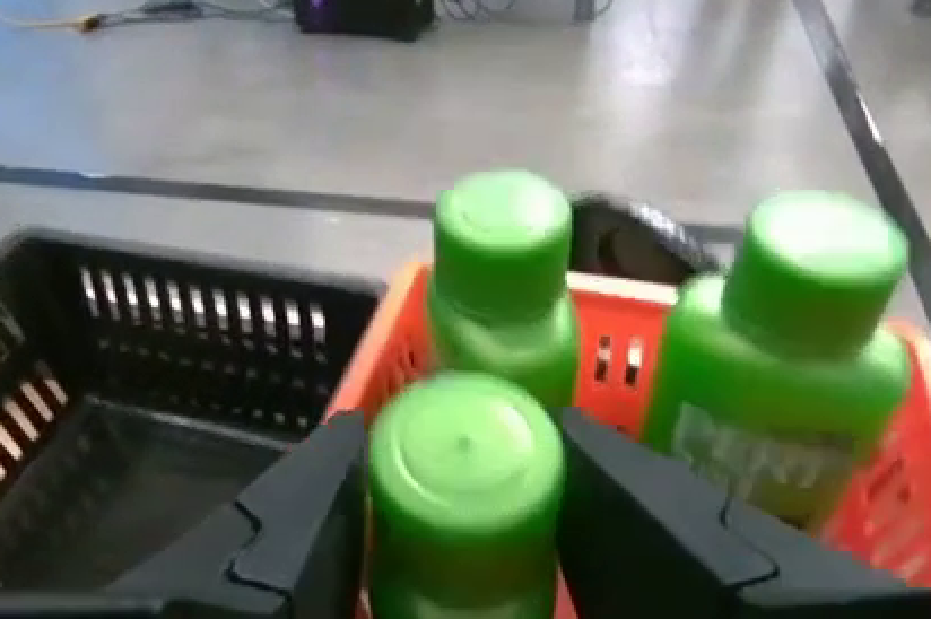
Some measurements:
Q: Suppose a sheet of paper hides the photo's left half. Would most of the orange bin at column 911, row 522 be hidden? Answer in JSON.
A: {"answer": "no"}
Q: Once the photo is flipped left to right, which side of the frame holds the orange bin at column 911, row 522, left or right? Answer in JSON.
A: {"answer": "left"}
